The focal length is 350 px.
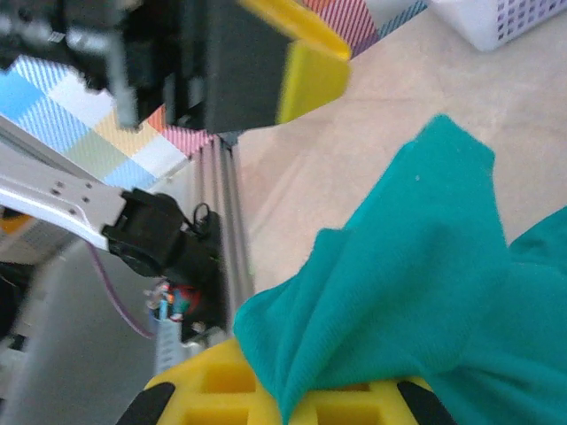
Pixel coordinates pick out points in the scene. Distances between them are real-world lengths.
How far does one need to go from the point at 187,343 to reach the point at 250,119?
357mm

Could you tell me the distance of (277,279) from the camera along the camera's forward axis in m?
0.409

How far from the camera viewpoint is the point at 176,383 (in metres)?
0.063

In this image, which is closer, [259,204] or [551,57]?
[551,57]

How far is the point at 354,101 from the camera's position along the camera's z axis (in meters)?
0.510

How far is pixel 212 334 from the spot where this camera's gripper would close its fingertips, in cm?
35.7

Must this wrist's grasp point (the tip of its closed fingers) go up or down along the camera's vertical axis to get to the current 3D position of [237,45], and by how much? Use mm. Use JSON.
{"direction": "up", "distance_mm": 100}

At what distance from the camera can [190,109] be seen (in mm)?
163

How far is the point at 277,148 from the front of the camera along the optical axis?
0.557m

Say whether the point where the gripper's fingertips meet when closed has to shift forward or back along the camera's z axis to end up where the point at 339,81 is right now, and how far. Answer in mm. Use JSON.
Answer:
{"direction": "forward", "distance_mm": 64}

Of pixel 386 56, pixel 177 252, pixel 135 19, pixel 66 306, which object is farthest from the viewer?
pixel 66 306

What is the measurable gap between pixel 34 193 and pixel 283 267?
27.5 centimetres

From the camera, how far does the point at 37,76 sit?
1.824 feet

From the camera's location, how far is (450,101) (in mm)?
408

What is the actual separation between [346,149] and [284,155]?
0.355 ft

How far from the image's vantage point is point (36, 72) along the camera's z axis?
550 mm

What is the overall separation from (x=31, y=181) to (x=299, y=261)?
0.295 m

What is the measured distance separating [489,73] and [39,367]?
0.815m

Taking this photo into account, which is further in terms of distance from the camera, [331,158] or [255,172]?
[255,172]

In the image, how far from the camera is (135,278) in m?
0.585

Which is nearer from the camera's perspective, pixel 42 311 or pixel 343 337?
pixel 343 337

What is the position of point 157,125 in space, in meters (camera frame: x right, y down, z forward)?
(-0.233, -0.169, 0.661)

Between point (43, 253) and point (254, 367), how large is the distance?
3.231 ft

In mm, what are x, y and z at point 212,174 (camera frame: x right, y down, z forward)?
(-121, -70, 628)

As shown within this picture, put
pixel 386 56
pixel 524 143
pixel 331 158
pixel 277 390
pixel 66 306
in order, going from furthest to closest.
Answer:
1. pixel 66 306
2. pixel 386 56
3. pixel 331 158
4. pixel 524 143
5. pixel 277 390

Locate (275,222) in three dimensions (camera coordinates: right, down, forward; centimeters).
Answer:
(-0.6, 1.2, 46.6)

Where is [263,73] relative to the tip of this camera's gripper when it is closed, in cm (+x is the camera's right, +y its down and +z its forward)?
(-0.8, -9.2, 4.8)
